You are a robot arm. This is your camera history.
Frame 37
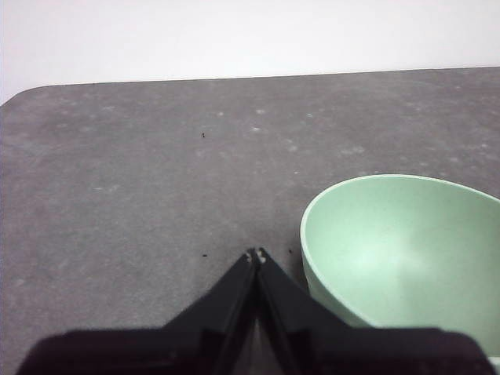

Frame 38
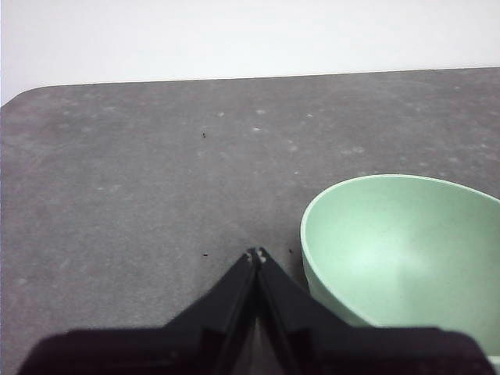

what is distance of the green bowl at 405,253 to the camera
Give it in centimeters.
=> 27.2 centimeters or so.
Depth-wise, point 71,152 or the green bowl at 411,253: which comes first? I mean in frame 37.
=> The green bowl at 411,253 is the nearer one.
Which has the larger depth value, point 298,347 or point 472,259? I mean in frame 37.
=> Probably point 472,259.
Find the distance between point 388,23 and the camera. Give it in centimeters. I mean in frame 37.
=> Depth: 75.0 centimeters.
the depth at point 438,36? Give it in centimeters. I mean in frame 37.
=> Approximately 77.6 centimeters.
